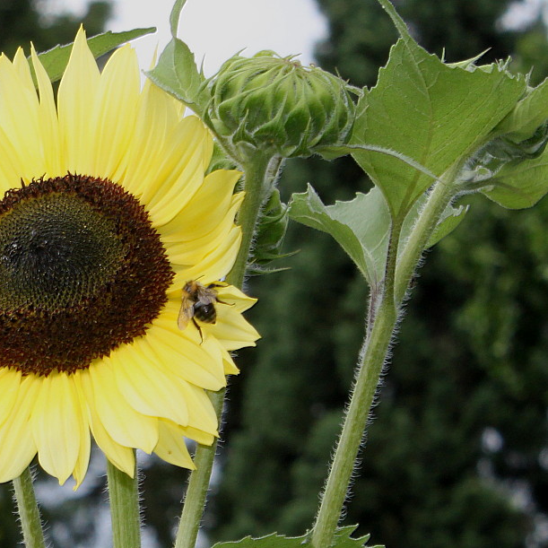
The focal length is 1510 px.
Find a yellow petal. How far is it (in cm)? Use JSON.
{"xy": [78, 106], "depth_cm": 51.2}
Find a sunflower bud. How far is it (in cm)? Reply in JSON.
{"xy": [279, 106], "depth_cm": 47.2}
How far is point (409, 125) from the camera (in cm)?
49.1
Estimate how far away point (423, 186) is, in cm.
51.5
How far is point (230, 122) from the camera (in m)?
0.483
